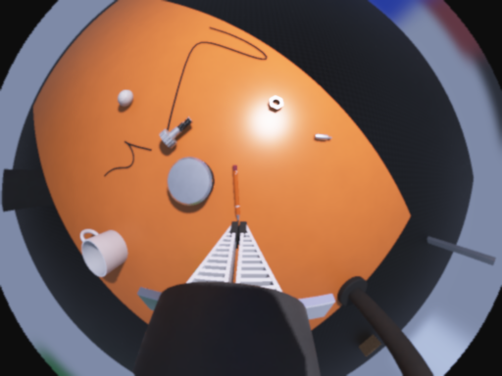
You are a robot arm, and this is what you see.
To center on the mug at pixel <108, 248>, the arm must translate left.
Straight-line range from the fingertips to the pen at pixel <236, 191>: 166 mm.
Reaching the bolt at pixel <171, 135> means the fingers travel 138 mm left, 70 mm up and 175 mm forward.
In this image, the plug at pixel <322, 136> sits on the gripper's right.
